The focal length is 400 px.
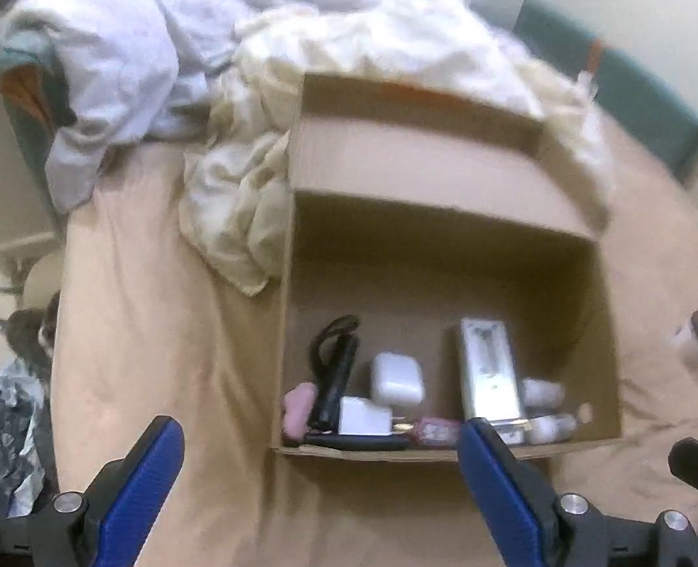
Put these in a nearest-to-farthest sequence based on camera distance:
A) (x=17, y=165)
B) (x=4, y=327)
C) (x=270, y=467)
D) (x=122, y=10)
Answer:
(x=270, y=467) < (x=122, y=10) < (x=17, y=165) < (x=4, y=327)

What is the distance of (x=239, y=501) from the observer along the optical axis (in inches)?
10.28

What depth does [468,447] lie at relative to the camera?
10.3 cm

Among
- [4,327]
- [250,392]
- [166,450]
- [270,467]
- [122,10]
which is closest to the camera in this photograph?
[166,450]

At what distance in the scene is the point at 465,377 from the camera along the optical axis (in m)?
0.336

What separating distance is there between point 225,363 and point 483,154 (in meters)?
0.334

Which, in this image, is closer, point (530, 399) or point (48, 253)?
point (530, 399)

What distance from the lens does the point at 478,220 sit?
1.007 feet

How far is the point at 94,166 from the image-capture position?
0.406 metres

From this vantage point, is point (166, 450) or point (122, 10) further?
point (122, 10)

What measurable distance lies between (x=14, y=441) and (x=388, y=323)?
2.125 feet

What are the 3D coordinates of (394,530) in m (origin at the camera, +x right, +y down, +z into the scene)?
(0.039, 0.190, 0.269)

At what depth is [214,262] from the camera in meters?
0.376

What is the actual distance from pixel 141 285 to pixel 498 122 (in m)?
0.430

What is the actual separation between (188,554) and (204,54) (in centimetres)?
65.1

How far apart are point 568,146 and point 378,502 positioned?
15.84 inches

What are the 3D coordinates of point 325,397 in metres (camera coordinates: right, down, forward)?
(-0.017, 0.087, 0.298)

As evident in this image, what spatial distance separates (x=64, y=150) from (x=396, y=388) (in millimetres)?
442

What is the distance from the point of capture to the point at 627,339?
432mm

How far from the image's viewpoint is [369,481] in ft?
0.953

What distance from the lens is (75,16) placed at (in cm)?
30.5

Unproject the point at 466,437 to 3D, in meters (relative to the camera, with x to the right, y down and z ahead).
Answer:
(0.034, 0.043, 0.105)

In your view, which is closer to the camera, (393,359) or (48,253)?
(393,359)
